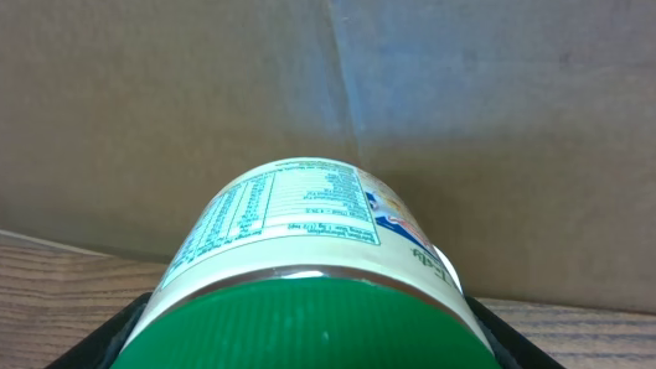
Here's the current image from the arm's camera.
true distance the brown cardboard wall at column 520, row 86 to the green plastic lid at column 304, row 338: 117 mm
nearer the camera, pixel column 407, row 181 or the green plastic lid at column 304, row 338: the green plastic lid at column 304, row 338
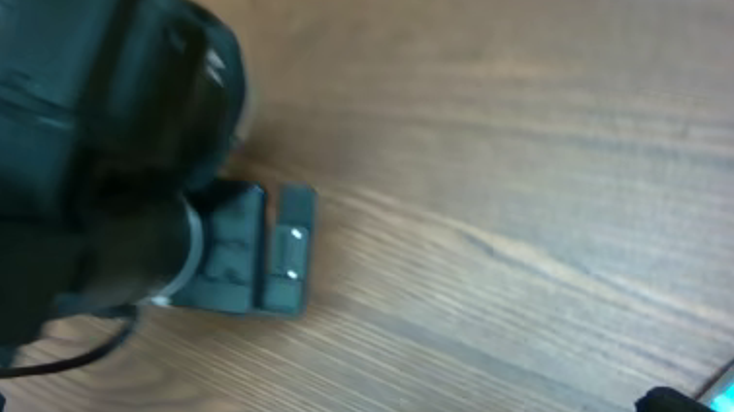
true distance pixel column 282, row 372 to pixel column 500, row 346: 141 mm
